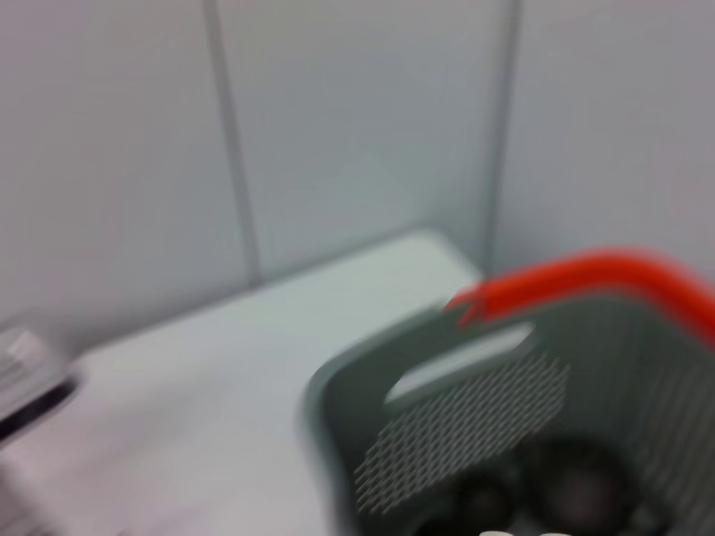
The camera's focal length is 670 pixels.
Operator: For this image, determine the depth of pixel x=610, y=323. (Unit: mm)
Robot: 466
Operator: Depth difference? pixel x=188, y=181 vs. pixel x=64, y=48. (Unit: mm)
Robot: 112
Operator: What's the camera's distance to pixel x=435, y=488? (Unit: mm)
Robot: 515
Operator: Tell me the distance between the camera and pixel x=610, y=194. (Unit: mm)
Robot: 645
Operator: Along the viewing direction, how far away is pixel x=55, y=468? (Unit: mm)
Robot: 581
Operator: Estimate how far from the lens pixel x=141, y=448 is. (Unit: mm)
Robot: 593
